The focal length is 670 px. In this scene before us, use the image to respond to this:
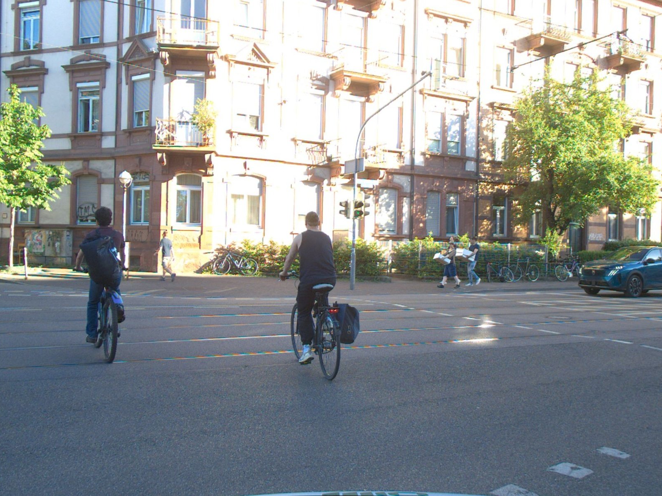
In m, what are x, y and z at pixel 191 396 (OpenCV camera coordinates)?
(-1.28, 1.30, 6.17)

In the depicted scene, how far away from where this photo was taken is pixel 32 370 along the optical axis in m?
7.35

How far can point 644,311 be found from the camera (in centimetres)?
1667

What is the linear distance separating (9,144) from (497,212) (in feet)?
73.4

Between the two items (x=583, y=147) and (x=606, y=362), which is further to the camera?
(x=583, y=147)

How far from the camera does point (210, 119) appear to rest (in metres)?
25.6

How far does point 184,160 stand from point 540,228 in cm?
1949

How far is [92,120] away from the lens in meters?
28.8

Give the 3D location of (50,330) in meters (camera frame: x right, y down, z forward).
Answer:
(-4.44, 1.24, 10.65)

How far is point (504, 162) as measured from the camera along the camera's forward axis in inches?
1329

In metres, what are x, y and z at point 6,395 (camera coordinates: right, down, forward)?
(-2.85, 1.24, 5.93)

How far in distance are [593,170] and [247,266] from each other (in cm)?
1483

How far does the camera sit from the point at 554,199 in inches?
1163

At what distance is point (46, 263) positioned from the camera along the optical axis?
28765 mm

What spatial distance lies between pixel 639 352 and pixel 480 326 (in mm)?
3280

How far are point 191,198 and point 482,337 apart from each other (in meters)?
18.0

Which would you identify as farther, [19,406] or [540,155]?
[540,155]

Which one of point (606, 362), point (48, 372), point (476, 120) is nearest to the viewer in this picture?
point (48, 372)

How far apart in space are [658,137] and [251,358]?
38.6 metres

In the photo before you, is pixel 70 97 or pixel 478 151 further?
pixel 478 151

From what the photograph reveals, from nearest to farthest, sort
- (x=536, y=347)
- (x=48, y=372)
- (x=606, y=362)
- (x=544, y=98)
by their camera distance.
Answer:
(x=48, y=372)
(x=606, y=362)
(x=536, y=347)
(x=544, y=98)

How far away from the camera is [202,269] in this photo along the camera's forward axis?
26121mm

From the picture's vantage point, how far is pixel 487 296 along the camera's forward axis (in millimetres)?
20694
